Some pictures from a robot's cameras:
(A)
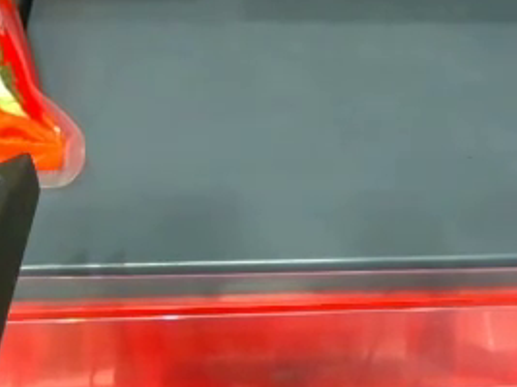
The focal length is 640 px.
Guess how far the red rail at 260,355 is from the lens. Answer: 18.5 centimetres
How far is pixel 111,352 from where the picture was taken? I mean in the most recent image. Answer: 17.8 centimetres
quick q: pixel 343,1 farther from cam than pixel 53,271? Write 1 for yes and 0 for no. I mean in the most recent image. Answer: 1
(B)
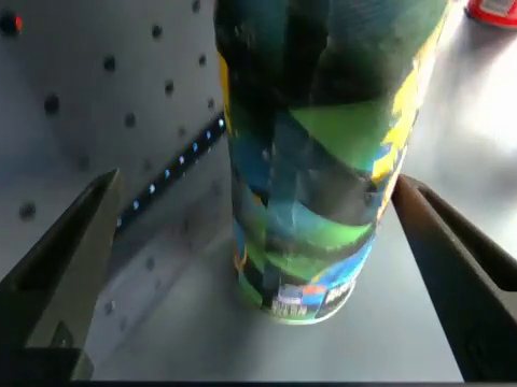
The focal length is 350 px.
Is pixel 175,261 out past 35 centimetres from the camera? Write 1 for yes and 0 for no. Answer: 0
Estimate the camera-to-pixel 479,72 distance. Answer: 33.8 centimetres
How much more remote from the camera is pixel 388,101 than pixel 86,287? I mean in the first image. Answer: 6.1 centimetres
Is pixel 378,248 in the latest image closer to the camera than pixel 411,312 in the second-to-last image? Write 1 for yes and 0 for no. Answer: 0
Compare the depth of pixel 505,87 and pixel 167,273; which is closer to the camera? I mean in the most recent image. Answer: pixel 167,273
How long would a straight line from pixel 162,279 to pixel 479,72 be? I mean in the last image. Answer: 33.5 centimetres
